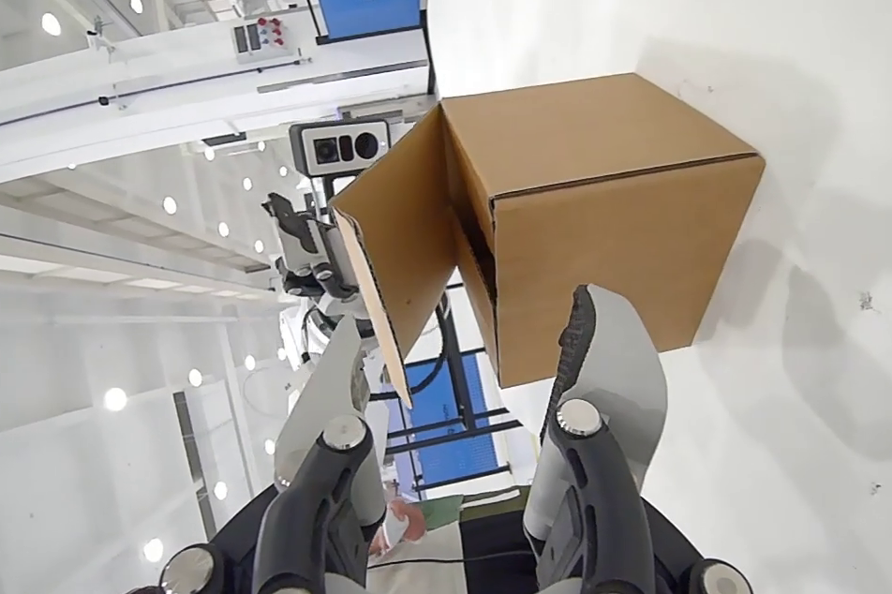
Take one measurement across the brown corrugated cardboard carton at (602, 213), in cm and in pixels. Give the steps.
True size ~ 12.4 cm
Opposite edges: (355, 270), (760, 177)
Apparent size = sqrt((760 - 355)**2 + (270 - 177)**2) = 416 px
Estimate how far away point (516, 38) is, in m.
0.318
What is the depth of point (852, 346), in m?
0.110
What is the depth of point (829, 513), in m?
0.126
